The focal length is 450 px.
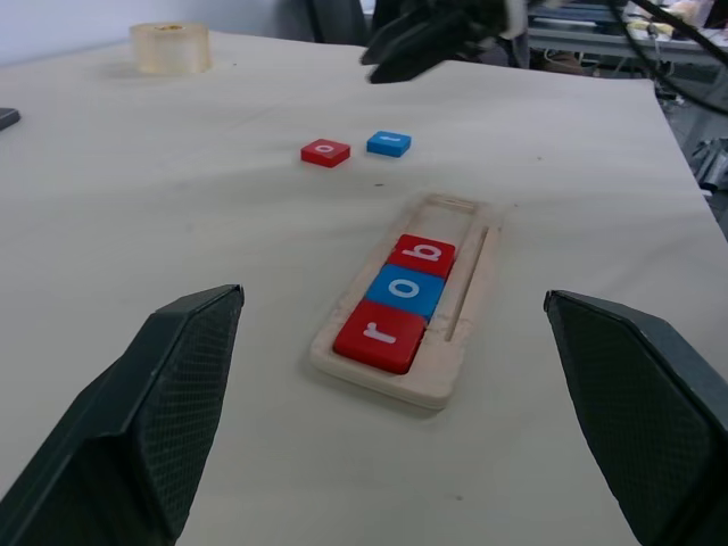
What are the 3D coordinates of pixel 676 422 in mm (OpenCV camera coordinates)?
(44, 21, 62)

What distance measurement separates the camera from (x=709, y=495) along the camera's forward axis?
0.189 feet

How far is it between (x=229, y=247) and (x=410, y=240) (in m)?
0.097

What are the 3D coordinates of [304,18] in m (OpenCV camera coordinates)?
(-0.140, -0.621, 1.072)

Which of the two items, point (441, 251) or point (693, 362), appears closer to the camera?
point (693, 362)

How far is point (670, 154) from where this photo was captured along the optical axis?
15.14 inches

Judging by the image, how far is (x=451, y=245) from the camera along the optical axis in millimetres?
236

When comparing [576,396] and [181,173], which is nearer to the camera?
[576,396]

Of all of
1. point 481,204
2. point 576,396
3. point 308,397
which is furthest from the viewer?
point 481,204

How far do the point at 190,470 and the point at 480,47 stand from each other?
0.293 metres

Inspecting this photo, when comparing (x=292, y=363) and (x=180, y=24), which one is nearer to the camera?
(x=292, y=363)

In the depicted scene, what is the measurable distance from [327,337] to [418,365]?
0.038 metres

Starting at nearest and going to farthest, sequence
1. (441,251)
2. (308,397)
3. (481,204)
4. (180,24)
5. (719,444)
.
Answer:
(719,444) < (308,397) < (441,251) < (481,204) < (180,24)

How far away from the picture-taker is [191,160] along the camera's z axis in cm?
33.5

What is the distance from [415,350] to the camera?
0.574 feet

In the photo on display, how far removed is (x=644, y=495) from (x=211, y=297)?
0.081 metres

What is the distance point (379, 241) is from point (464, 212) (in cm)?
6.3

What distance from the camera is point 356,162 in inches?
13.64

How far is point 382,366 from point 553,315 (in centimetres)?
8.0

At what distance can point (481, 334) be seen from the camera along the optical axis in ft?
0.640

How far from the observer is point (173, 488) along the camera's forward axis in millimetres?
67

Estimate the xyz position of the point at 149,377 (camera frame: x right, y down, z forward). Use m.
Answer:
(-0.030, 0.014, 0.062)

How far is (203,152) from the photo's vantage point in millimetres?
348
